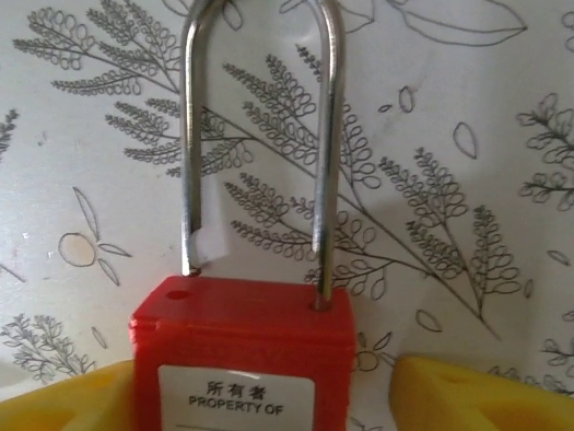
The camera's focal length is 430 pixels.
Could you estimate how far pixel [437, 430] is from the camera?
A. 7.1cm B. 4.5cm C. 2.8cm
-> A
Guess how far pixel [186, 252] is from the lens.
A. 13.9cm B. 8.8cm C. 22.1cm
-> B
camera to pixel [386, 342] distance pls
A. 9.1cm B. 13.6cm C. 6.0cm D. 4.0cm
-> A
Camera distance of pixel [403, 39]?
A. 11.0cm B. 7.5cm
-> B
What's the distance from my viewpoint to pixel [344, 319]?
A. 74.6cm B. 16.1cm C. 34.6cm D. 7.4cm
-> D
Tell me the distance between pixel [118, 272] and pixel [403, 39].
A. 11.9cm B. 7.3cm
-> B
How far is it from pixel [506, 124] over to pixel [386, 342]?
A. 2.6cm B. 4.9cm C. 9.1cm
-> B
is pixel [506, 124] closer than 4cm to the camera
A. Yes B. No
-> B
